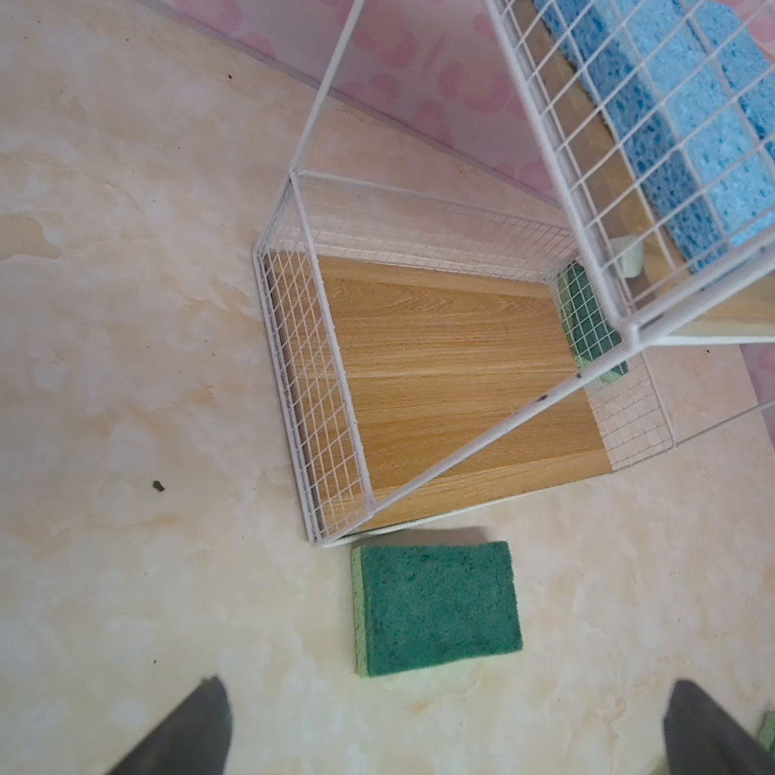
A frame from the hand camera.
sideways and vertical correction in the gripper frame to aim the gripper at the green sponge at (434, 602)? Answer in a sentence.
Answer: It's 0.9 centimeters left and 15.7 centimeters down.
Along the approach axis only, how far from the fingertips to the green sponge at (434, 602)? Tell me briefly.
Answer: 17.6 centimeters from the fingertips.
